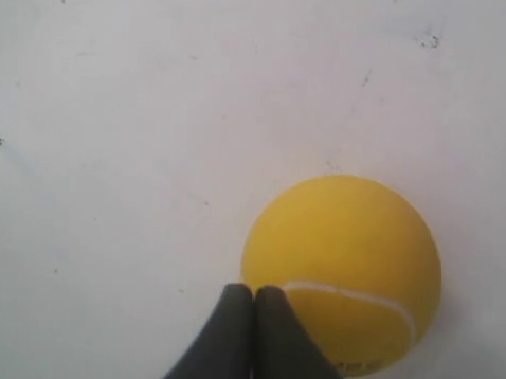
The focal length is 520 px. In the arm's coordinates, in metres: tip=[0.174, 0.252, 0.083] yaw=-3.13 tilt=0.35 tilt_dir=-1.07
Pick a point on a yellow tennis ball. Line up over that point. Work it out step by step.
Yellow tennis ball: at (342, 270)
Spot straight below the gripper: (280, 267)
Gap right in the image ≈ 0.021 m
Gap up in the image ≈ 0.012 m
Image right, in the arm's axes = (cos(yaw), sin(yaw)) = (cos(-3.13), sin(-3.13)) = (-1.000, -0.012)
Image up, in the arm's axes = (-sin(yaw), cos(yaw)) = (0.012, -1.000)
Move = gap right × image right + gap up × image up = 0.021 × (-1.000, -0.012) + 0.012 × (0.012, -1.000) = (-0.021, -0.012) m
New position = tip + move = (0.174, 0.252) + (-0.021, -0.012) = (0.153, 0.240) m
Length of the move = √((-0.021)² + (-0.012)²) = 0.024 m
Lined up already (within 0.02 m)? 0.024 ≥ 0.02, so no
